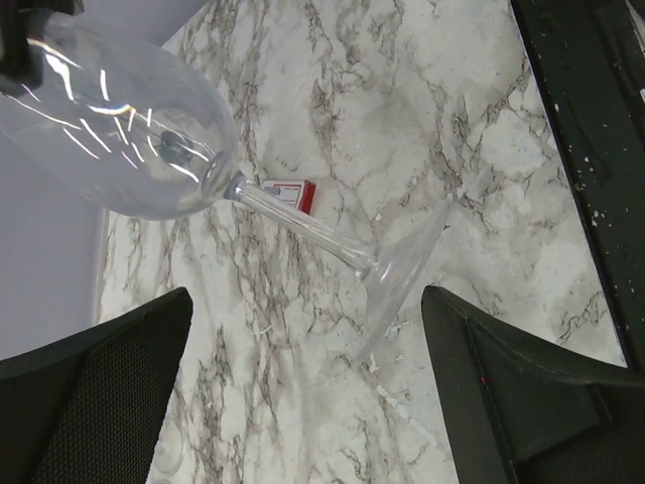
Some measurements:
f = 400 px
The approach-axis offset between the TCP and the small red-and-white box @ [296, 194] is 22.7 centimeters.
From the hand's current position, the small red-and-white box is to the left.
